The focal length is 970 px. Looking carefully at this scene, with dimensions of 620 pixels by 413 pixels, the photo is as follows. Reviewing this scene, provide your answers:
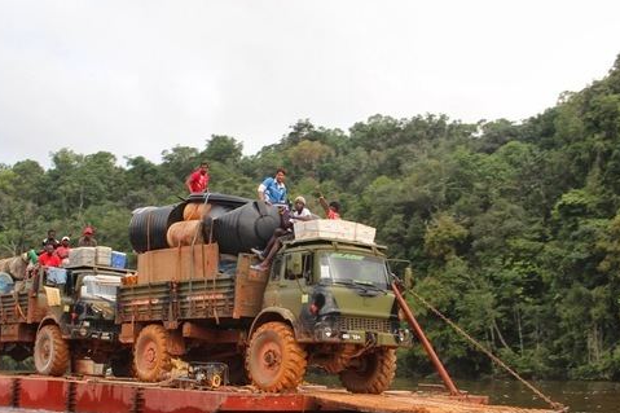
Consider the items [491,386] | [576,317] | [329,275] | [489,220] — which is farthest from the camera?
[489,220]

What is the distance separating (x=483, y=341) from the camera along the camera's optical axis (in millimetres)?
55682

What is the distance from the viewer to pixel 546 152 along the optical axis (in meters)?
62.5

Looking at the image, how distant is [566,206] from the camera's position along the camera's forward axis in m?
55.4

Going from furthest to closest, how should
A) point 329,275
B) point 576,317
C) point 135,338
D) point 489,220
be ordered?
point 489,220 → point 576,317 → point 135,338 → point 329,275

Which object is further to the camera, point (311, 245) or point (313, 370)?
point (313, 370)

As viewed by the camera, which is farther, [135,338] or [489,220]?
[489,220]

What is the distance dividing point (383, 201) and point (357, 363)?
1792 inches

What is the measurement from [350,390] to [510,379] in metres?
30.9

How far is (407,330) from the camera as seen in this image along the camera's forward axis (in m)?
18.7

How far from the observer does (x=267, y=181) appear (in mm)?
20383

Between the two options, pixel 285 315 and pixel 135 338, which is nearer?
pixel 285 315

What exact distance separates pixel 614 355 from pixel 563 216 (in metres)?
12.3

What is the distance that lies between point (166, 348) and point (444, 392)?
5.99 m

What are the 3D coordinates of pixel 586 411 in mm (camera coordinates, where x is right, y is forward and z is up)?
(6580, 23150, -4862)

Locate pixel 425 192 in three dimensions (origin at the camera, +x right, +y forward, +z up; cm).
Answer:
(741, 6305, 90)

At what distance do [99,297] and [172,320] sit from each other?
394 centimetres

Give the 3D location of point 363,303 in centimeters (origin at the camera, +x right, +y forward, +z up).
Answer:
(98, 1790, -179)

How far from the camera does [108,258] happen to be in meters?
25.1

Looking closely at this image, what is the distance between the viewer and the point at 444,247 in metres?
58.9

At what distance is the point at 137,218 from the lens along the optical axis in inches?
872

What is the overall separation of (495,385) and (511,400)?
51.3ft

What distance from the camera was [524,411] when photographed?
16.6 metres
